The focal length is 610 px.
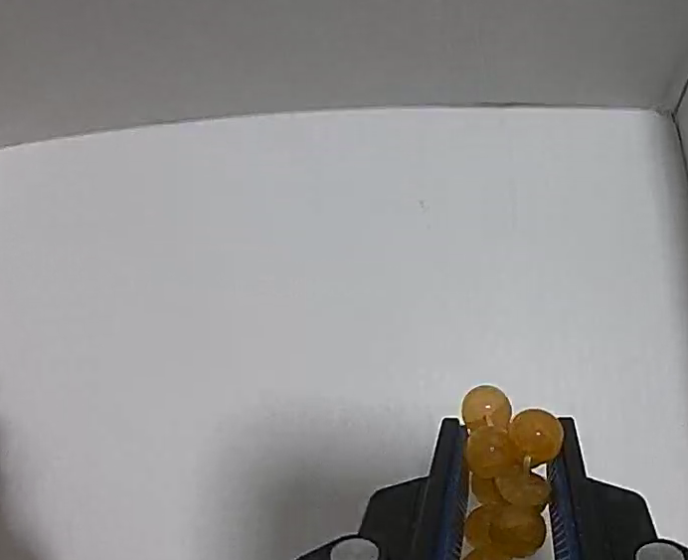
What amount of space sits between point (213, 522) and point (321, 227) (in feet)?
0.34

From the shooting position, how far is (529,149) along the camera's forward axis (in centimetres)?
20.7

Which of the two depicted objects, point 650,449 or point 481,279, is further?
point 481,279

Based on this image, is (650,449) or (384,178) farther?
(384,178)

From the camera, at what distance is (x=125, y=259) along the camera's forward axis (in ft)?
0.71

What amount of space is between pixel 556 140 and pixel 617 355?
8.2cm

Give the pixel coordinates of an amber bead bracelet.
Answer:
[503,487]

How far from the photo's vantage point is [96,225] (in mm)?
227

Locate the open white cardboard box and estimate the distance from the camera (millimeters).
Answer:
[319, 279], 200 millimeters

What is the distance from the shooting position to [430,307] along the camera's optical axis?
0.622 feet

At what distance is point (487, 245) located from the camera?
0.20m

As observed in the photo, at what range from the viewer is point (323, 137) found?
0.733 feet

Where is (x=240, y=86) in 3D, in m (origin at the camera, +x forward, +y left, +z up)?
(0.217, 0.041, 0.070)

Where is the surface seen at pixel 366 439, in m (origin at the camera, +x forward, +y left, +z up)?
(0.177, -0.005, -0.046)

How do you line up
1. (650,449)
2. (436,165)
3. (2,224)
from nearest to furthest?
1. (650,449)
2. (436,165)
3. (2,224)

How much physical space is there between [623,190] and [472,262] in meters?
0.06

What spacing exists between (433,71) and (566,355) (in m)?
0.11

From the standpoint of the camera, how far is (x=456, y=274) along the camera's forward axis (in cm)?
19.3

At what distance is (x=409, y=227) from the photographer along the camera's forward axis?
0.20 metres
